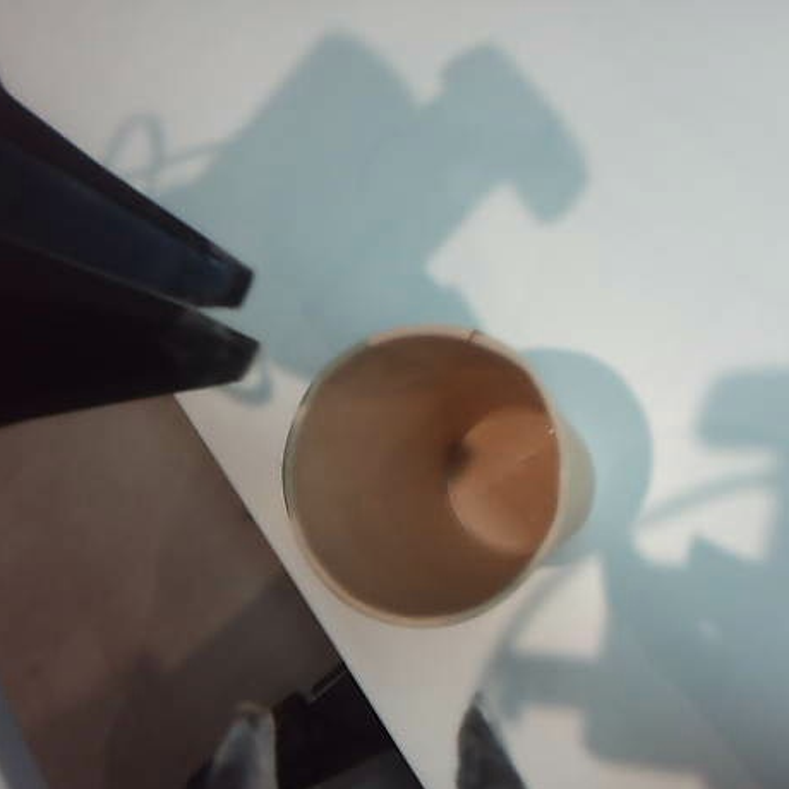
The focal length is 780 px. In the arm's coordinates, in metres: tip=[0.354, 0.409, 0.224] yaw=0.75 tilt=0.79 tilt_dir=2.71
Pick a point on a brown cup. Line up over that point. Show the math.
Brown cup: pixel (436, 475)
Where the gripper would land: (611, 606)
Error right in the image ≈ -0.060 m
Error up in the image ≈ 0.042 m
Image right, in the arm's axes = (cos(yaw), sin(yaw)) = (cos(0.75), sin(0.75)) = (0.732, 0.682)
Image up, in the arm's axes = (-sin(yaw), cos(yaw)) = (-0.682, 0.732)
Move = error right · image right + error up · image up = -0.060 · (0.732, 0.682) + 0.042 · (-0.682, 0.732) = (-0.073, -0.010) m
Goal = tip + move = (0.354, 0.409) + (-0.073, -0.010) = (0.281, 0.399) m
Distance to move = √((-0.073)² + (-0.010)²) = 0.074 m
Already lined up (within 0.02 m)? 0.074 ≥ 0.02, so no
